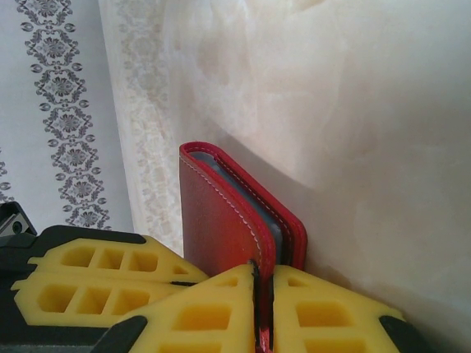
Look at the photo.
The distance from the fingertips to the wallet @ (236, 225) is 0.7 inches.
